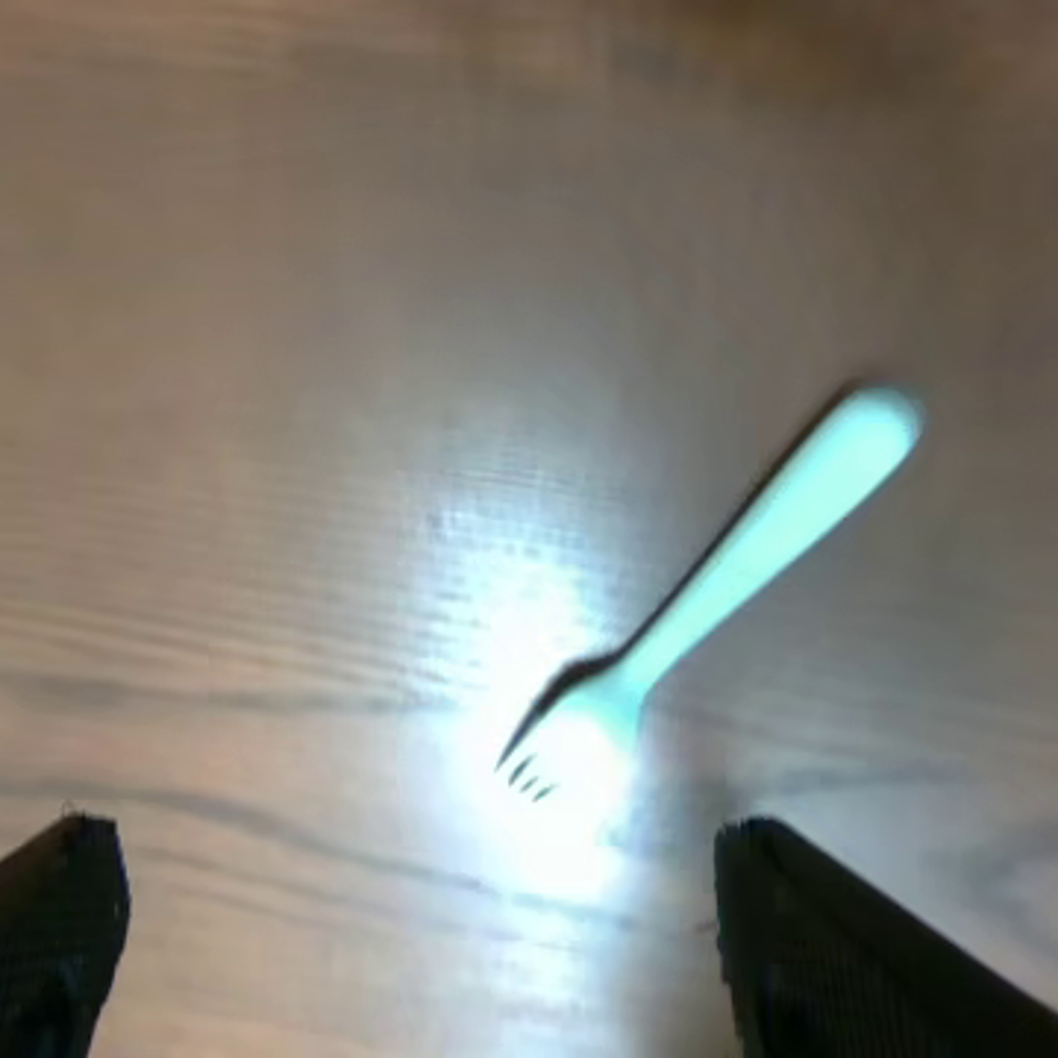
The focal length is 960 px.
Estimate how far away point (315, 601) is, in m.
0.292
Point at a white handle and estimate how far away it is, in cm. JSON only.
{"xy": [862, 439], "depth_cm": 24.2}
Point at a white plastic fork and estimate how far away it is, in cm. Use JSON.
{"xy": [577, 736], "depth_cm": 27.9}
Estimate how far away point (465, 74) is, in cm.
23.6
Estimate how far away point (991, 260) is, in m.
0.228
